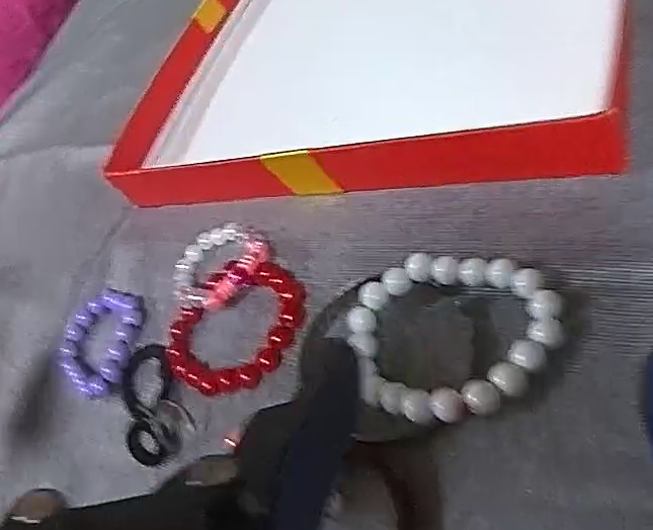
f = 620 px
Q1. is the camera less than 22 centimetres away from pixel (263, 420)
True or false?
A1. True.

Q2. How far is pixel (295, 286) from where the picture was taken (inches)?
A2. 9.2 inches.

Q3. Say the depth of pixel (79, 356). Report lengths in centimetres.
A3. 29.0 centimetres.

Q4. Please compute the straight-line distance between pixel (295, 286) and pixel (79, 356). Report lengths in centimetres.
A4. 13.2 centimetres.

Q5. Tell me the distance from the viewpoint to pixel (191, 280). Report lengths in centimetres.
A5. 27.6 centimetres.

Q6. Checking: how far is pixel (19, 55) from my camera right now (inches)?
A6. 23.0 inches.

